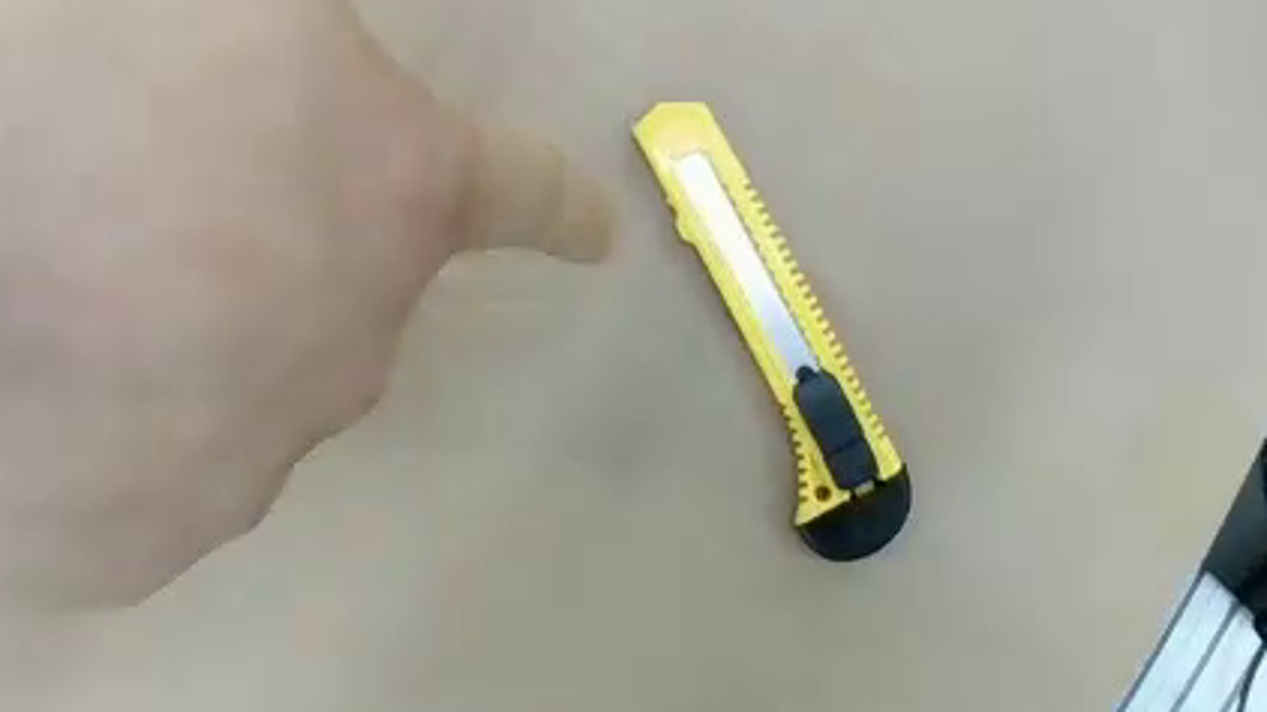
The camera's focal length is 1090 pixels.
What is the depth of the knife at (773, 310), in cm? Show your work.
Physical size ≈ 14.4 cm
Opposite edges: (689, 102), (872, 553)
Size in pixels = √((872 - 689)² + (553 - 102)²) = 487 px
Distance from the camera = focal length · physical size / size in pixels = 1090 · 14.4 / 487 = 32.2 cm
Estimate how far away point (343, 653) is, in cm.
34.1
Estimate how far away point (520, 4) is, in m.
0.294
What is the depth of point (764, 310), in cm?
31.0
